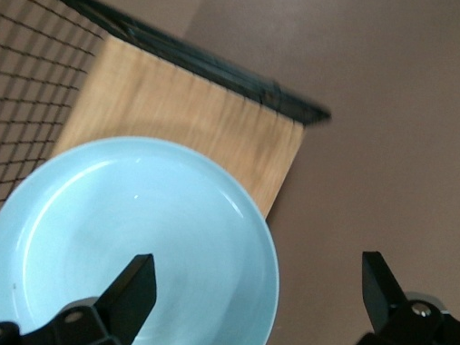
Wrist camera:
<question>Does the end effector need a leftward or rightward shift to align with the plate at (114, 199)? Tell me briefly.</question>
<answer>Left.</answer>
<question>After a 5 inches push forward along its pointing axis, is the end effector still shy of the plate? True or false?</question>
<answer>false</answer>
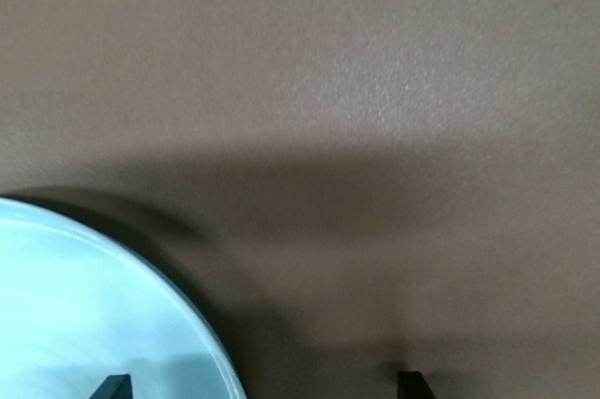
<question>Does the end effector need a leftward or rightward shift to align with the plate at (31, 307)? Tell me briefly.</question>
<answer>Left.</answer>
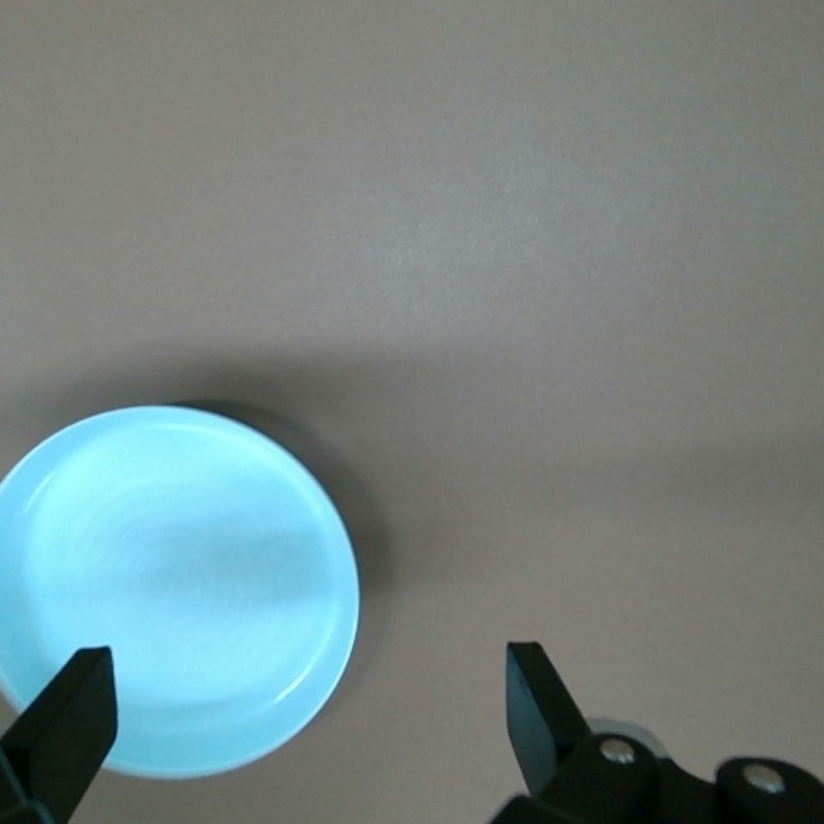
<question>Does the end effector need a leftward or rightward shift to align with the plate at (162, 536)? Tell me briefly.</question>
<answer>Left.</answer>
